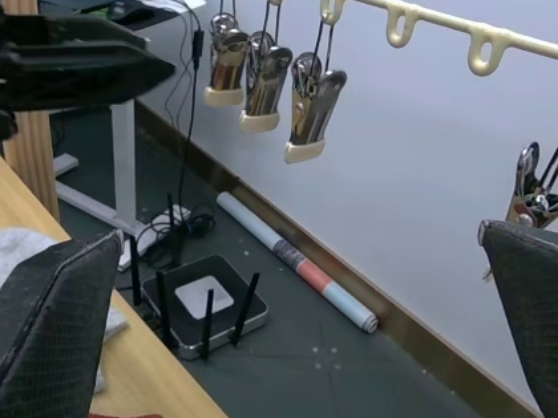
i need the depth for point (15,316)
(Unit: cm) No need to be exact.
7 cm
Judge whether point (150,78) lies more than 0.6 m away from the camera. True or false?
false
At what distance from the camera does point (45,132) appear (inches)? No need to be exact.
20 in
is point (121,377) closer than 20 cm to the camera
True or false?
false
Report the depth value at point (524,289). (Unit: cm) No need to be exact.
9 cm
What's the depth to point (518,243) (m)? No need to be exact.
0.10 m
